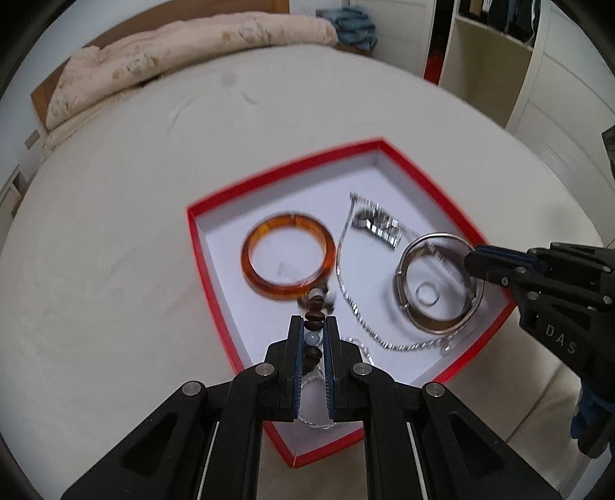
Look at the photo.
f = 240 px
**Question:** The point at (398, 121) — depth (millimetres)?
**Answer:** I'd estimate 325 millimetres.

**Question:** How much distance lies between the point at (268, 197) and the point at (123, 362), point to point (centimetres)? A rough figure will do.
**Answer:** It's about 21 centimetres.

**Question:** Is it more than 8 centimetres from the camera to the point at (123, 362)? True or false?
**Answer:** True

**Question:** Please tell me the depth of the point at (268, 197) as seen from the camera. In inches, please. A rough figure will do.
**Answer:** That's 8 inches.

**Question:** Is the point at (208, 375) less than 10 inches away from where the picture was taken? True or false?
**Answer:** True

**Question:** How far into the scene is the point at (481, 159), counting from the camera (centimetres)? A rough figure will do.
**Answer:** The camera is 29 centimetres from the point at (481, 159).

